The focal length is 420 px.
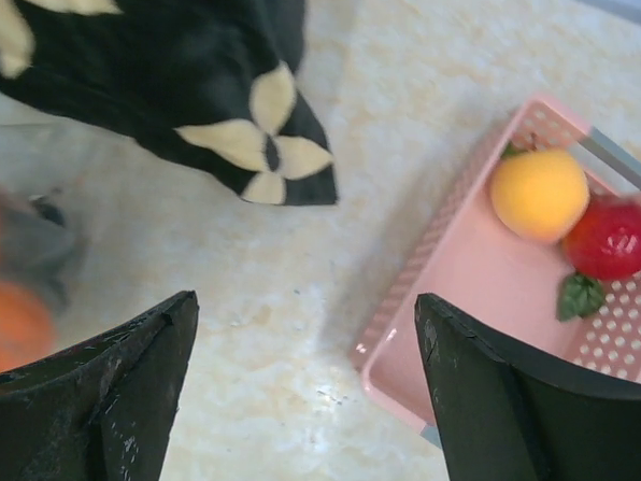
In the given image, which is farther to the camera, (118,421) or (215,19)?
(215,19)

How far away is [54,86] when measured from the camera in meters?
0.30

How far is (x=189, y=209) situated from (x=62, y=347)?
15.7 cm

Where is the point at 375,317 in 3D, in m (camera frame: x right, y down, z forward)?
(0.049, 0.069, 0.376)

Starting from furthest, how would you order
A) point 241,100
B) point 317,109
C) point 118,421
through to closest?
point 317,109 > point 241,100 > point 118,421

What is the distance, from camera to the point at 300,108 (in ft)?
1.17

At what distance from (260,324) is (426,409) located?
0.567ft

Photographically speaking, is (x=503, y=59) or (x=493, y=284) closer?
(x=493, y=284)

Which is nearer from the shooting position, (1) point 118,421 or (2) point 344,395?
(1) point 118,421

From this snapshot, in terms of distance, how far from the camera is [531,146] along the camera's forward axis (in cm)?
40.8

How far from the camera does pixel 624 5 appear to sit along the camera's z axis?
492 millimetres

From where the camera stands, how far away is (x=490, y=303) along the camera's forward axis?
16.51 inches

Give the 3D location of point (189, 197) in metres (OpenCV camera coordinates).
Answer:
(-0.119, -0.039, 0.382)

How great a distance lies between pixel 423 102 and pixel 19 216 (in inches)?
14.41

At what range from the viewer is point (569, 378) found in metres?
0.07

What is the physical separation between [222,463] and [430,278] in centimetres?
25.3

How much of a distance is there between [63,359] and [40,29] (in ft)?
0.89

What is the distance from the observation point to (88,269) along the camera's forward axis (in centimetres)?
36.0

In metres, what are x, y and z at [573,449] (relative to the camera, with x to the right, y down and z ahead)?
(0.037, 0.031, 0.062)

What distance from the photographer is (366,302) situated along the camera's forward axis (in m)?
0.40

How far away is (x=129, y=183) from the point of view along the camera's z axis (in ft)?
1.23

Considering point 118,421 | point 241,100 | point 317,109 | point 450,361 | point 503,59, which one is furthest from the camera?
point 503,59

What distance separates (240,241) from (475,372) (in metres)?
0.31
